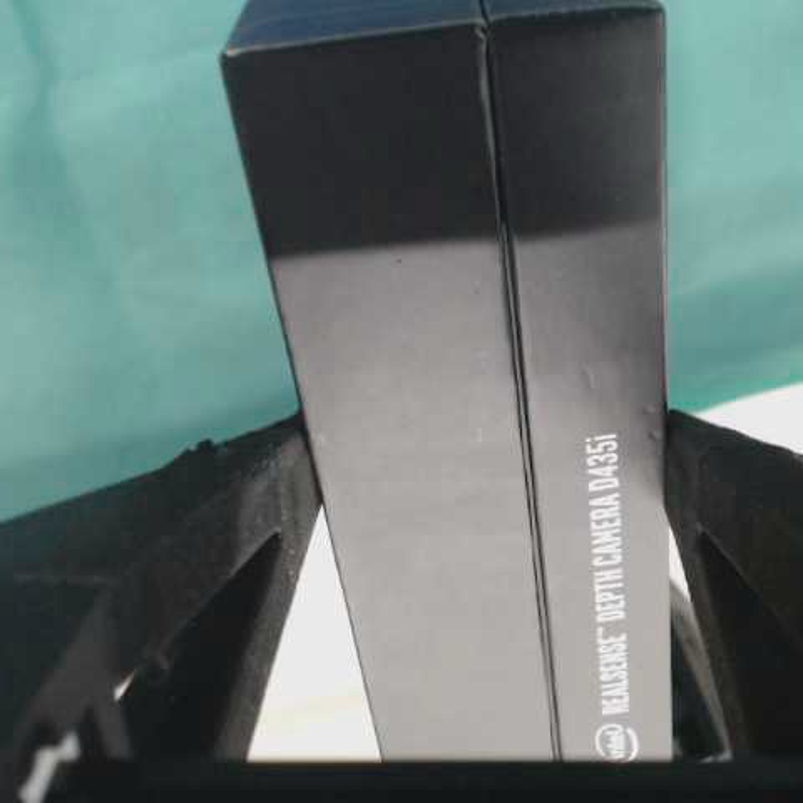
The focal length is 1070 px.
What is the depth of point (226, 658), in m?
0.13
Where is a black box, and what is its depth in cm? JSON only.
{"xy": [455, 168], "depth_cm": 12.9}
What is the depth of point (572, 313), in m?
0.14
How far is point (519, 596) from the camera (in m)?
0.17
